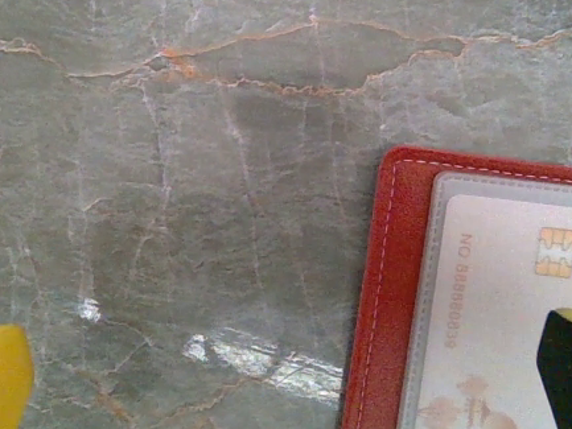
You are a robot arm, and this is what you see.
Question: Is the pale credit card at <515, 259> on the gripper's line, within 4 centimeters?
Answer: No

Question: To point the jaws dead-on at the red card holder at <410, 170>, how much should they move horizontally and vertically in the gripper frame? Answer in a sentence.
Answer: To face the red card holder at <410, 170> head-on, the hand should translate 3.0 centimeters right and 1.3 centimeters up.

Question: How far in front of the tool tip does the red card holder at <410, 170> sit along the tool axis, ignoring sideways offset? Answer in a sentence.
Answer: In the gripper's forward direction, the gap from the tips to the red card holder at <410, 170> measures 4.0 centimeters.

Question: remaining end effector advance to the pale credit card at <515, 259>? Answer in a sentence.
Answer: The fingertips would draw level with the pale credit card at <515, 259> after a forward move of 2.7 centimeters.

